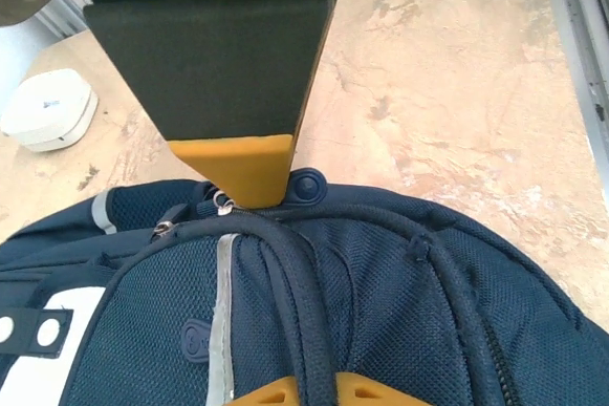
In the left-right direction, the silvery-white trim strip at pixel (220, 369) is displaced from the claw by 2.7 cm to the left.
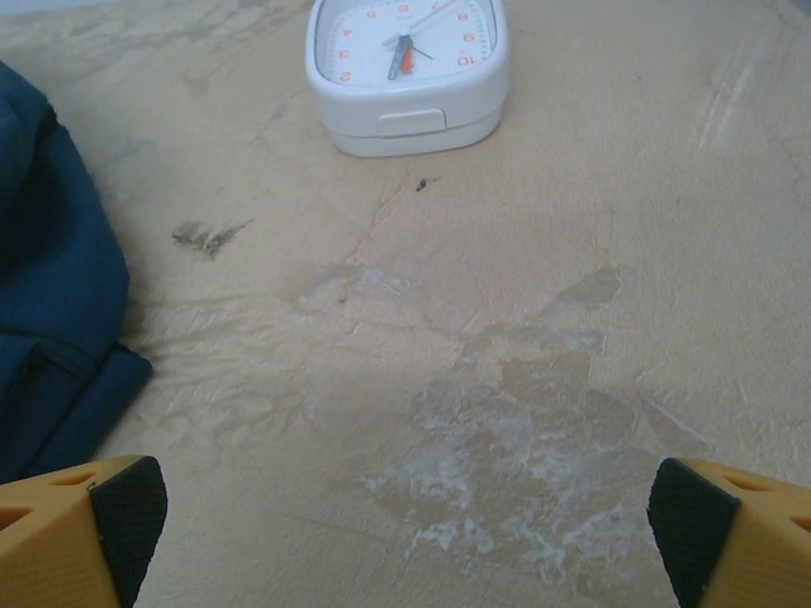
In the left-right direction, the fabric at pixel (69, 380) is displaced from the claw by 11.4 cm to the left.
